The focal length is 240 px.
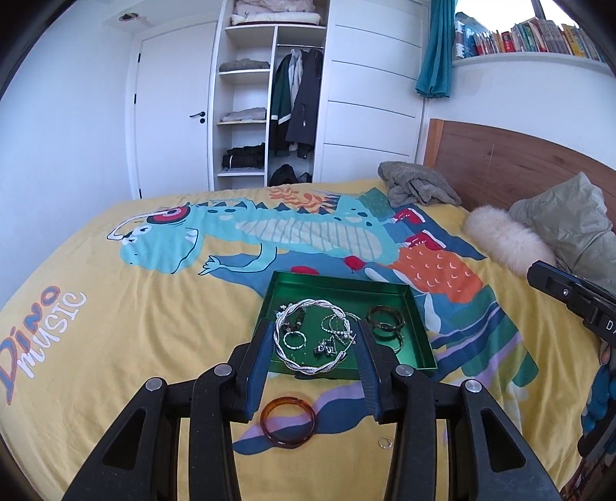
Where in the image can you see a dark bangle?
(385, 322)

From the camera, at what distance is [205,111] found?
1625mm

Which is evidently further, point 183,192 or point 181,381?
point 183,192

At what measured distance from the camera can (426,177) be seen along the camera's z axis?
82.5 centimetres

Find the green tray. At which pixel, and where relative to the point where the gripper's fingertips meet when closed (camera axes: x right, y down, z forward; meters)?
(420, 339), offset (0.199, 0.108, 0.264)

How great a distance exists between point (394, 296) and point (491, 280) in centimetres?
24.3

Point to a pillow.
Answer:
(570,220)

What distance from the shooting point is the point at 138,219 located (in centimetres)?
77.3

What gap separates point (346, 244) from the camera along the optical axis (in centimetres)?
67.3

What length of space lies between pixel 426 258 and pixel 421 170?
47.8 cm

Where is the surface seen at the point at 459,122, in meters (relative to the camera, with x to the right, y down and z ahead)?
(0.784, -0.755, 0.931)

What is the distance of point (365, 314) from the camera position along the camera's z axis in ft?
1.493

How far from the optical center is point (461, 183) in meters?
1.007

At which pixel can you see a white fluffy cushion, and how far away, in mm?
(504,241), 452 mm

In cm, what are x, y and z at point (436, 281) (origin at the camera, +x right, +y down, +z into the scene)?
(29.8, 4.5, 52.1)

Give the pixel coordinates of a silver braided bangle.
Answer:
(313, 335)

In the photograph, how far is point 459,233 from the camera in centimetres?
62.7

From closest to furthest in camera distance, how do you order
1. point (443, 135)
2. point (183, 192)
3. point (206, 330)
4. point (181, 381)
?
point (181, 381)
point (206, 330)
point (443, 135)
point (183, 192)

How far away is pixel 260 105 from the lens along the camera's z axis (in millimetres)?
1654

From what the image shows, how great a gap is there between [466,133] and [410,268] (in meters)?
0.917

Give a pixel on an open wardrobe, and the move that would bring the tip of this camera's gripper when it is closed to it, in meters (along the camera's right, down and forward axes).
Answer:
(270, 96), offset (-0.285, -1.120, 1.130)

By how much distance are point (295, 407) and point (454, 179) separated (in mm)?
1277

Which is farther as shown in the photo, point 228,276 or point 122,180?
point 122,180
